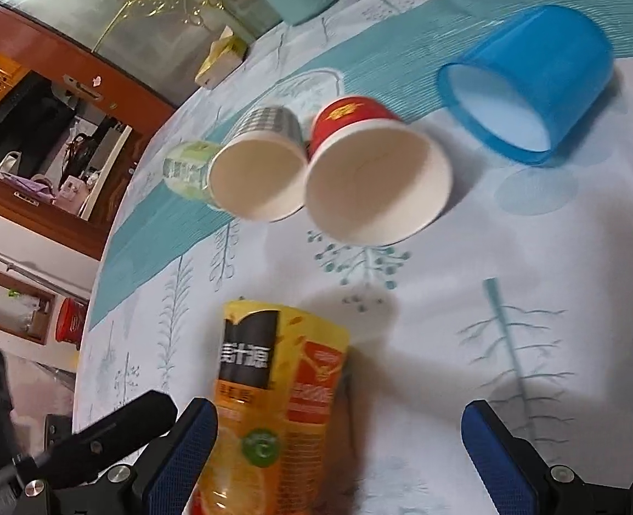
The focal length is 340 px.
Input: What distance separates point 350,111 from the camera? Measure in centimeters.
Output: Roughly 19.7 cm.
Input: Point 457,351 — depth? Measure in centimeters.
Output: I'd say 16.3 cm.
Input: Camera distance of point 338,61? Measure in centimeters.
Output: 41.1 cm from the camera.
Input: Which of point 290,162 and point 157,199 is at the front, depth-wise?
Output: Point 290,162, I think.
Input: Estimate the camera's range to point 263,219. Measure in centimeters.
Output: I'd say 31.2 cm.
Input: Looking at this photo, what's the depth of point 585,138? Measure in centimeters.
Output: Point 585,138 sits about 16.3 cm away.
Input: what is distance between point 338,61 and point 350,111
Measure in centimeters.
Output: About 28.2 cm apart.
